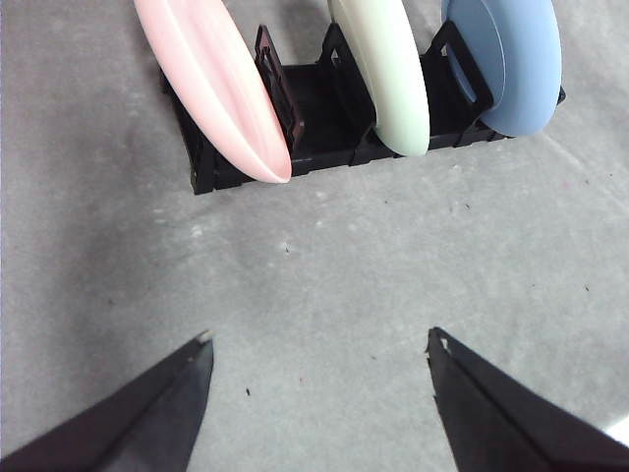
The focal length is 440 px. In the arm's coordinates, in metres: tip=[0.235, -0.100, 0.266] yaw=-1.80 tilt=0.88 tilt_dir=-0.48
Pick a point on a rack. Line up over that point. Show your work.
Rack: at (324, 109)
Spot straight below the gripper: (228, 427)
Gap right in the picture ≈ 0.067 m
Gap up in the picture ≈ 0.299 m
Picture right, in the arm's axes = (cos(yaw), sin(yaw)) = (cos(-1.80), sin(-1.80)) = (-0.227, -0.974)
Picture up, in the arm's axes = (-sin(yaw), cos(yaw)) = (0.974, -0.227)
Move = gap right · picture right + gap up · picture up = 0.067 · (-0.227, -0.974) + 0.299 · (0.974, -0.227) = (0.276, -0.133) m
Target = tip + move = (0.235, -0.100) + (0.276, -0.133) = (0.511, -0.233) m
Length of the move = √(0.276² + (-0.133)²) = 0.306 m
Lined up before moving (within 0.02 m)? 0.306 ≥ 0.02, so no
